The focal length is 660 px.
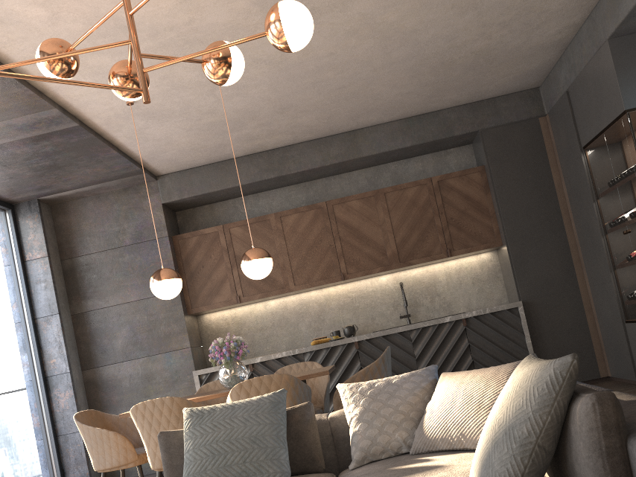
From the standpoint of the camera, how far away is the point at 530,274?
21.7ft

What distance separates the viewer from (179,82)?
5.01m

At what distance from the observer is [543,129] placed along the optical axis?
680 centimetres

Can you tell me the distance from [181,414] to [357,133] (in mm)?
3926

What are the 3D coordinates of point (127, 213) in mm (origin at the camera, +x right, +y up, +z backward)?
(-2018, 255, -7048)

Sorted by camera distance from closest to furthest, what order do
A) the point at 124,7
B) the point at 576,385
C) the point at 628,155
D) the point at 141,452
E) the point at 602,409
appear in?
the point at 602,409 → the point at 576,385 → the point at 124,7 → the point at 141,452 → the point at 628,155

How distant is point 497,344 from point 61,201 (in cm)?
477

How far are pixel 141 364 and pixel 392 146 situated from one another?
3471 mm

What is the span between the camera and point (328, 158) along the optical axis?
6.96 m

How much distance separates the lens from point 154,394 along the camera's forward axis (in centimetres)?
675

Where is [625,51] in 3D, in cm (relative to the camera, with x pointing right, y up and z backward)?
(233, 141, -513)

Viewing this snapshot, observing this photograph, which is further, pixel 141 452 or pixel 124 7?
pixel 141 452

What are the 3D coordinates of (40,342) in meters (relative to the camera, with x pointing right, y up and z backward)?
(-2.80, -1.05, -6.58)

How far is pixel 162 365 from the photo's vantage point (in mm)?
6787

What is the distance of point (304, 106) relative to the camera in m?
6.01

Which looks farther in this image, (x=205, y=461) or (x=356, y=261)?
(x=356, y=261)

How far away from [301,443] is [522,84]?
16.1ft

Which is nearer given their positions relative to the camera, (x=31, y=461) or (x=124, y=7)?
(x=124, y=7)

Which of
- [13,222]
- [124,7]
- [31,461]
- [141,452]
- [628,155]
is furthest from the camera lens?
[13,222]

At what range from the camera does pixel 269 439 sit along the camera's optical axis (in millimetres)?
2912

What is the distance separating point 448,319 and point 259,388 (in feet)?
10.1

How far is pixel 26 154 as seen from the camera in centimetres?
559

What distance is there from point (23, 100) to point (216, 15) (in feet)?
4.99
